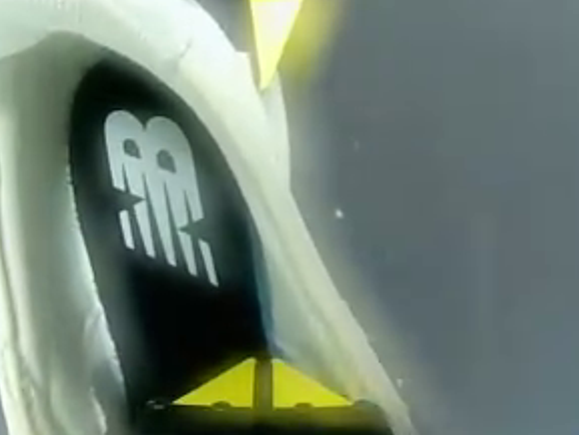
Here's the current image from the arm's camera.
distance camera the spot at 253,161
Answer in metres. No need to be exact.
about 0.09 m

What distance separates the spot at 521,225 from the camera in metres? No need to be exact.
about 0.18 m

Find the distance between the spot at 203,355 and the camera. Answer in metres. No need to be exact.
about 0.13 m

